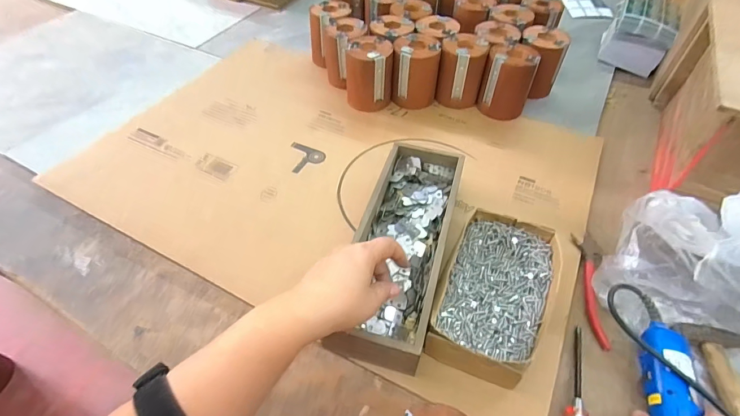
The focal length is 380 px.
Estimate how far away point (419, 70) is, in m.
0.632
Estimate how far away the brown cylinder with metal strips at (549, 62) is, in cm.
68.3
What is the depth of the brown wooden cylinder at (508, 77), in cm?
64.7
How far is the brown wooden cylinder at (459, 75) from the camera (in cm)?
66.8
